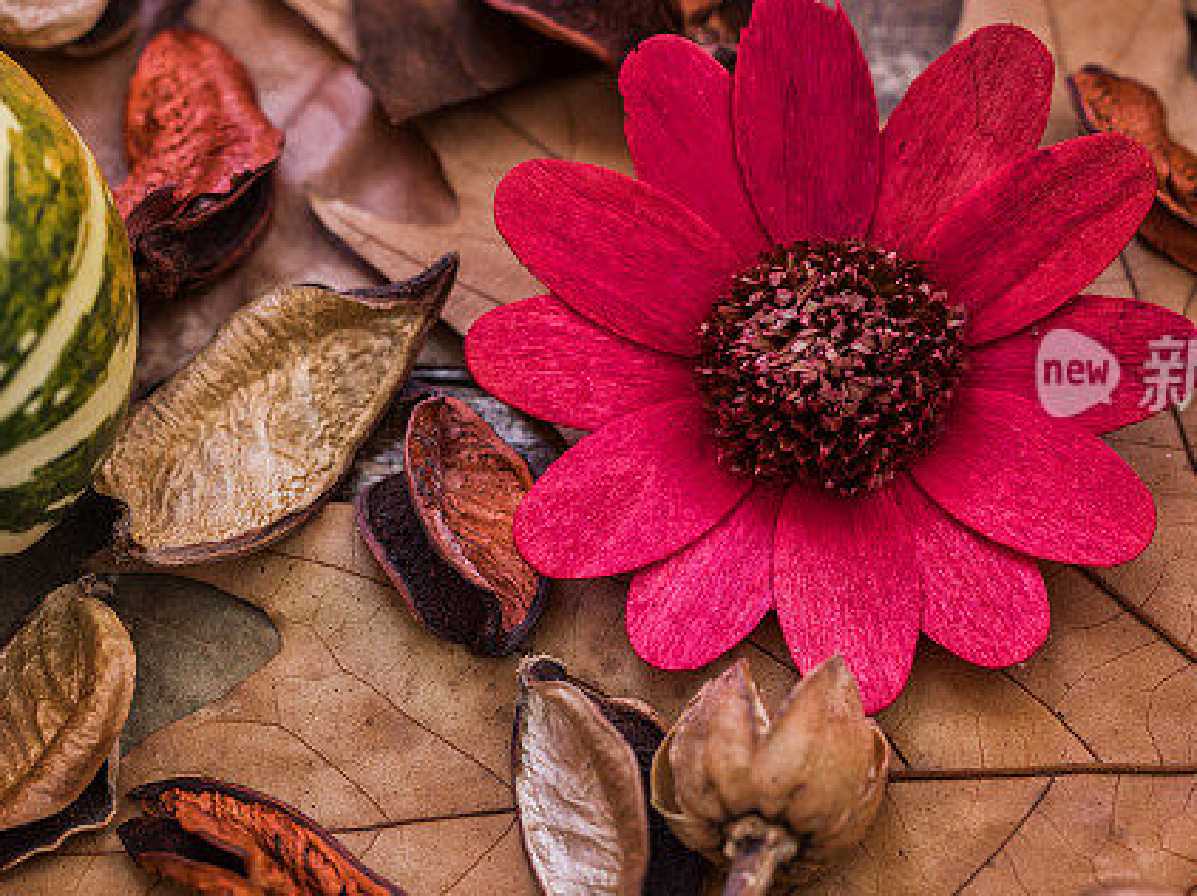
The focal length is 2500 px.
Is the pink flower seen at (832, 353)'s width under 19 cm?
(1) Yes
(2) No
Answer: (1) Yes
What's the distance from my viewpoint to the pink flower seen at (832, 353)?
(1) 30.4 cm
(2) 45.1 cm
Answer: (1) 30.4 cm
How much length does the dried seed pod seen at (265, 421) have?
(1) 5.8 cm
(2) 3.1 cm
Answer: (1) 5.8 cm
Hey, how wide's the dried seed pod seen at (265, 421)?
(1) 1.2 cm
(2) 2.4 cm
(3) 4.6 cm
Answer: (2) 2.4 cm
